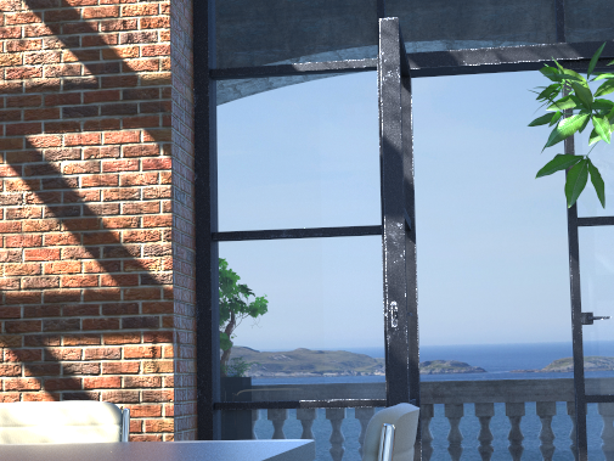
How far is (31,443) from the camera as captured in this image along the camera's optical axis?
3.08 m

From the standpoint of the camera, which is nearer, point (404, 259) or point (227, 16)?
point (404, 259)

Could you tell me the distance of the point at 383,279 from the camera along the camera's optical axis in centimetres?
511

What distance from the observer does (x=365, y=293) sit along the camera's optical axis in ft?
17.1

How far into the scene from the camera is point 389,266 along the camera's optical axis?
14.3ft

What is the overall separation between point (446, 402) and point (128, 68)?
14.3 feet

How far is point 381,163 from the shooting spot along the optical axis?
519 centimetres

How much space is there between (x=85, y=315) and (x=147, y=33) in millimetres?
1331

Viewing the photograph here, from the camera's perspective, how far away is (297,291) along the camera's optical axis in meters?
5.26

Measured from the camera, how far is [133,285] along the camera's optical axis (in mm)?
4900

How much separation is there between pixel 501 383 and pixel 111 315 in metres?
4.21

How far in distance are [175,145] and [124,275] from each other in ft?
2.12

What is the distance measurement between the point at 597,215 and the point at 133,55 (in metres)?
2.30

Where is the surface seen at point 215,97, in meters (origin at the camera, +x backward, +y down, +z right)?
(-5.46, -0.66, -0.46)

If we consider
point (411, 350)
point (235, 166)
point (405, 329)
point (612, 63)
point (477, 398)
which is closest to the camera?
point (405, 329)

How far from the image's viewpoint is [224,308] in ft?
17.4

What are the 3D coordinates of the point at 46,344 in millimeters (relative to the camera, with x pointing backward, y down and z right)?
(-4926, 523, -1187)

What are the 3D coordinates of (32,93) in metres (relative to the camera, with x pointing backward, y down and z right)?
(-5.10, -0.64, -1.28)

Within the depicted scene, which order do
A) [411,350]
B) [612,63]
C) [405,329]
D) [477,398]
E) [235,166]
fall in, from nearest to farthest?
1. [405,329]
2. [612,63]
3. [411,350]
4. [235,166]
5. [477,398]

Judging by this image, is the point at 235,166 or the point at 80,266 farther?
the point at 235,166

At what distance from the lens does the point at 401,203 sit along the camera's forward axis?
4388 millimetres

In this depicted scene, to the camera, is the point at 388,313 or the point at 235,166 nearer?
the point at 388,313

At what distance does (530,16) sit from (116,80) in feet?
6.59
